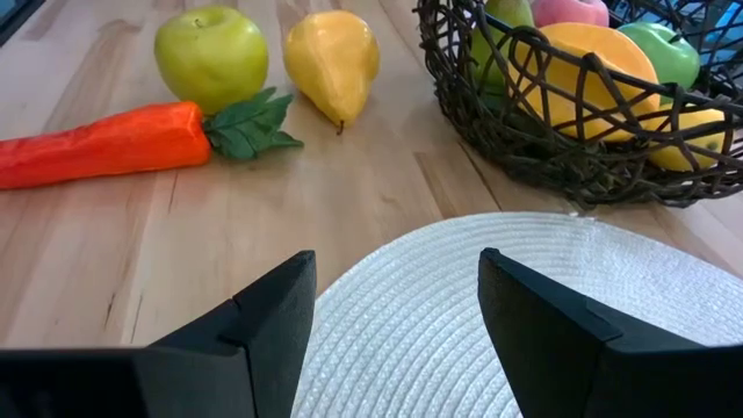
- With pixel x growing to the right, is the x of the green apple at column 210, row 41 minus the x of the smooth yellow pear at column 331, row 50 negative or positive?
- negative
- Cropping away the half of the image without the red carrot, which half would be kept, left or right?
- left
- Left or right: which direction should I push the green apple to widen its gap from the photo's centre line?
- left
- Cropping slivers off the image's lower edge, which object is lost sooner, the green apple or the red carrot?
- the red carrot
- If I nudge the smooth yellow pear horizontally to decrease its separation from the gripper, does it move right or left?
- right
- Would it be wrong to say the part of the basket at column 594, row 168 is in the left half of the picture?
- yes
